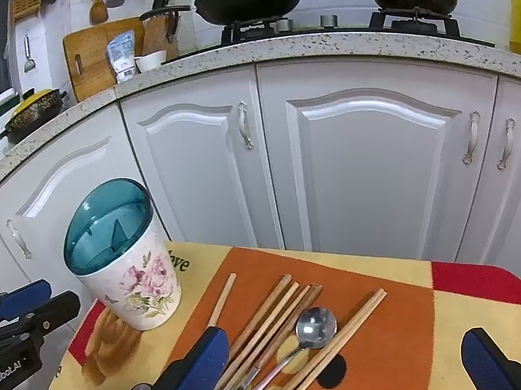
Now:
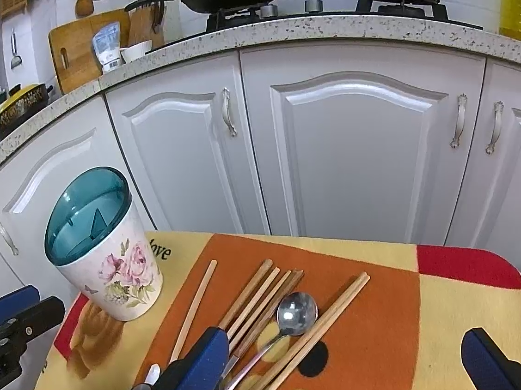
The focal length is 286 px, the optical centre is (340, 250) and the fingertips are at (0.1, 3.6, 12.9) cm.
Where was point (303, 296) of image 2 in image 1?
[323, 311]
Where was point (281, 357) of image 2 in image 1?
[301, 370]
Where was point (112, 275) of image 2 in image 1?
[133, 286]
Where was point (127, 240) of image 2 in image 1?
[149, 252]
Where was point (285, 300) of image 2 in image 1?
[305, 314]
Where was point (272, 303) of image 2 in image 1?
[291, 317]
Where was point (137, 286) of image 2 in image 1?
[157, 297]
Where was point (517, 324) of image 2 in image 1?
out of view
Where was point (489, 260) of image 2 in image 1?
[501, 276]
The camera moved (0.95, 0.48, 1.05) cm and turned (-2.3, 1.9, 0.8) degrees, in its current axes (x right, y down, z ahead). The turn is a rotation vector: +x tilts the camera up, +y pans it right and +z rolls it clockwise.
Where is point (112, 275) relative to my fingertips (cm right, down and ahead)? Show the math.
In image 1: (133, 286)
Lens distortion: too large to triangulate
Depth ~ 21.0 cm
Right of the camera ~ -22.0 cm
Down from the camera ~ 2.4 cm
From the fingertips = (right, down, depth) - fingertips = (-22.0, 2.4, 21.0) - (0.1, 3.6, 12.9) = (-22.1, -1.2, 8.1) cm
Between the fingers? no
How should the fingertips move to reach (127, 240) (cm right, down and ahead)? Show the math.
In image 1: (149, 252)
Lens distortion: too large to triangulate
Depth ~ 21.9 cm
Right of the camera ~ -20.6 cm
Down from the camera ~ -1.0 cm
From the fingertips = (right, down, depth) - fingertips = (-20.6, -1.0, 21.9) - (0.1, 3.6, 12.9) = (-20.7, -4.6, 9.0) cm
Between the fingers? no
